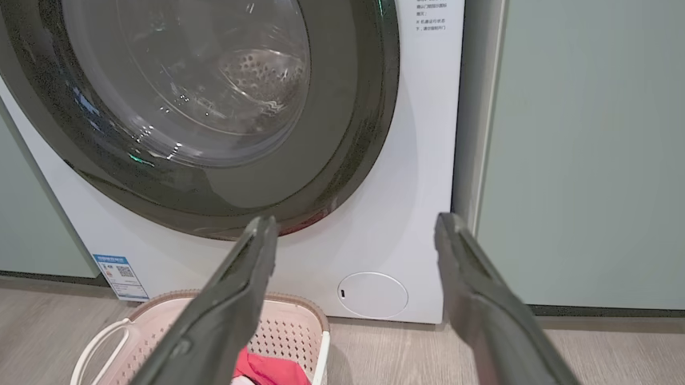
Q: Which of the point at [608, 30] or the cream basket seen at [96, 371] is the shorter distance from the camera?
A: point at [608, 30]
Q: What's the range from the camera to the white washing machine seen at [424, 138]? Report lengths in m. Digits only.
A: 0.454
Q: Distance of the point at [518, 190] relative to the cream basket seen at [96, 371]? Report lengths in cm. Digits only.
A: 57.4
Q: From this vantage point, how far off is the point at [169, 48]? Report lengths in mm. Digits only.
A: 468
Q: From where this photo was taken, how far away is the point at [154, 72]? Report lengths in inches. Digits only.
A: 19.3
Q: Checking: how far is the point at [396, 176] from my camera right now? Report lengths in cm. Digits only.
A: 49.2
